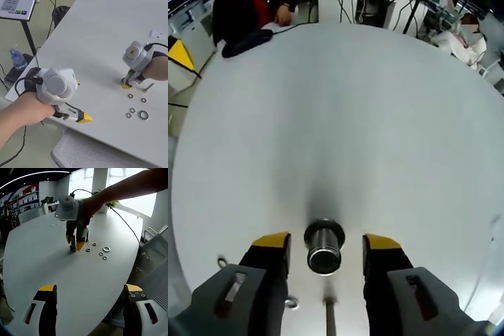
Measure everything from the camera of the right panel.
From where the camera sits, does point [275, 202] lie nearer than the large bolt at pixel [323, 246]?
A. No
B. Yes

A

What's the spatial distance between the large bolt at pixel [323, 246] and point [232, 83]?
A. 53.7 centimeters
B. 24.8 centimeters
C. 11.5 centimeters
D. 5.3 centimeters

B

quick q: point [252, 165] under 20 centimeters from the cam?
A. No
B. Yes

B

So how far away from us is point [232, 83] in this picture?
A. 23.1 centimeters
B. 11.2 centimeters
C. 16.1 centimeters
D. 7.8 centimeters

C

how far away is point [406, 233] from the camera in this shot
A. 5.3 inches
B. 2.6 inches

A

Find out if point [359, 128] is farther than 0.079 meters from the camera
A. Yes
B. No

A

